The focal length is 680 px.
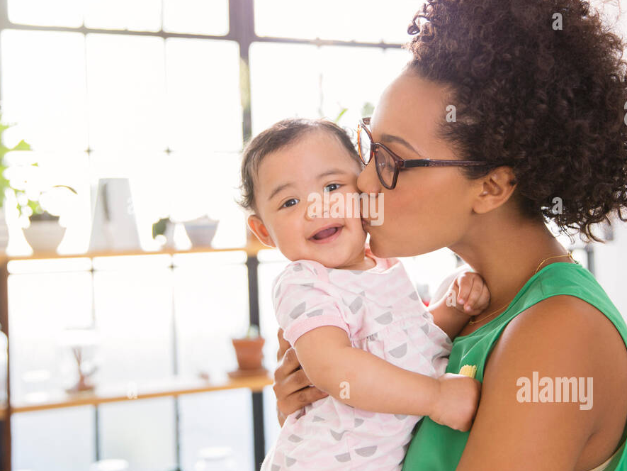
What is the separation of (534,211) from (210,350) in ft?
8.96

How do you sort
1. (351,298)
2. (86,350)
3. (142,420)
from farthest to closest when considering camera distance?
(142,420) > (86,350) > (351,298)

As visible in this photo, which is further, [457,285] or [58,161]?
[58,161]

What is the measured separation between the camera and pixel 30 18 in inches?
131

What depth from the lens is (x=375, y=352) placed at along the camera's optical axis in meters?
1.08

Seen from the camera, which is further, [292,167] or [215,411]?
[215,411]

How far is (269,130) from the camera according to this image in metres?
1.27

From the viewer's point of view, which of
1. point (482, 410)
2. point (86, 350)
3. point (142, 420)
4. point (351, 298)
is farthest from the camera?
point (142, 420)

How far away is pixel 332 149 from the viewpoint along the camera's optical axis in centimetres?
121

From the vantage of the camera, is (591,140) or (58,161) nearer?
(591,140)

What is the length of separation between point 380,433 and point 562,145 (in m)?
0.51

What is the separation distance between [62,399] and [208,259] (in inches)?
41.6

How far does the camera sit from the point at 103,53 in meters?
3.45

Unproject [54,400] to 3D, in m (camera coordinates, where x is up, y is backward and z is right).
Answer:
(-0.65, -2.74, -1.02)

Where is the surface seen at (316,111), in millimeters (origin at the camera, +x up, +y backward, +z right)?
(691, -3801, 18)

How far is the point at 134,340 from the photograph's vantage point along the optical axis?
3.44 meters

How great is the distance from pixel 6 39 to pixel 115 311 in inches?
54.3

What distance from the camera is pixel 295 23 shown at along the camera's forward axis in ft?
12.5

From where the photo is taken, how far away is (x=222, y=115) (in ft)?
11.8

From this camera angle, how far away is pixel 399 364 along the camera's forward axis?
1.06 meters

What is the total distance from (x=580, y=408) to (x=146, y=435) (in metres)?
2.95

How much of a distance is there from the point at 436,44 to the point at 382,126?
0.48 ft

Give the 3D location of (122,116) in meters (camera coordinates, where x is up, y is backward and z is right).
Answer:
(0.59, -3.46, -0.95)
